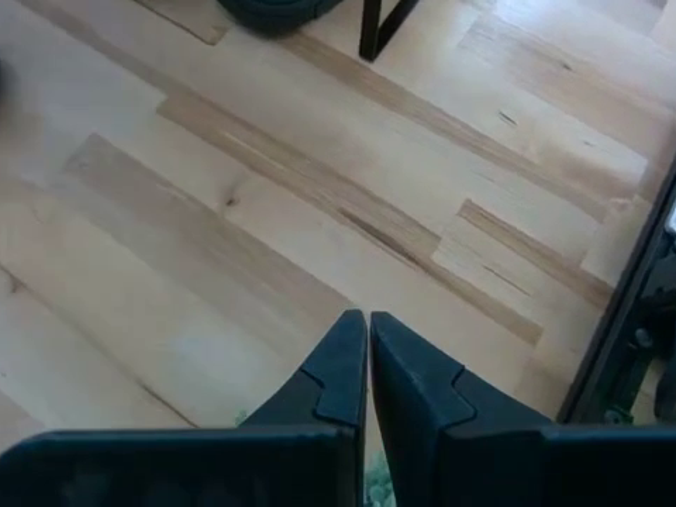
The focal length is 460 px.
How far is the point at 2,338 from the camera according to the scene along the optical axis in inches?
9.06

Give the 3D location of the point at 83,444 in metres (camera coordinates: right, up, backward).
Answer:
(-0.019, -0.014, -0.034)

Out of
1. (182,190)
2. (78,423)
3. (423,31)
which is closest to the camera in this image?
(78,423)

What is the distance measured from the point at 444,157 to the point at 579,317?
0.12 metres

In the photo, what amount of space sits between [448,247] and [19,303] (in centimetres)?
23.1

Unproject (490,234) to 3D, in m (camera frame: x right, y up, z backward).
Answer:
(0.087, 0.011, -0.263)

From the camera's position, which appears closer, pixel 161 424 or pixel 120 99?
pixel 161 424

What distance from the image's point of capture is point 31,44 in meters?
0.28

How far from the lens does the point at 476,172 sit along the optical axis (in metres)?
0.28

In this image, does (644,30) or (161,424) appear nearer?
(161,424)

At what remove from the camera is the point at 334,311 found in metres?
0.24

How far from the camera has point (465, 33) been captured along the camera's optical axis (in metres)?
0.30

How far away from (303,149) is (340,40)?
8.4 cm

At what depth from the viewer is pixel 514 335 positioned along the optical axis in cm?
24.6

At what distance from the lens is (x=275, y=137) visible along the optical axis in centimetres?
27.4

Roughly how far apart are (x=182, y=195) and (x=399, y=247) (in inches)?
4.94

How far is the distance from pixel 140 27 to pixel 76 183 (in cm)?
11.3

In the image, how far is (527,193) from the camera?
273 millimetres

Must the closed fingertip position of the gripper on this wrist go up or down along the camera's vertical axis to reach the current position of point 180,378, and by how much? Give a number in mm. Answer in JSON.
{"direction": "down", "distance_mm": 44}

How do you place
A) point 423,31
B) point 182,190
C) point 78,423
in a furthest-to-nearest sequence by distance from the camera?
1. point 423,31
2. point 182,190
3. point 78,423

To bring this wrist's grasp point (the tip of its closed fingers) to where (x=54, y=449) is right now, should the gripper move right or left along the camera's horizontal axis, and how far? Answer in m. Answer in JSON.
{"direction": "left", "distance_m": 0.031}

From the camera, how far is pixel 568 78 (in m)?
0.30

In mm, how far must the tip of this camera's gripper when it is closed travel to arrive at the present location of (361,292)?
139

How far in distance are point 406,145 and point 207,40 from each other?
0.472ft

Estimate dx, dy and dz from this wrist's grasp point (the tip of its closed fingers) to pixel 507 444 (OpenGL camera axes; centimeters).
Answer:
(0.6, 0.1, 6.7)

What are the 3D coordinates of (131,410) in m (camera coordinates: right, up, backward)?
(-0.101, -0.077, -0.224)
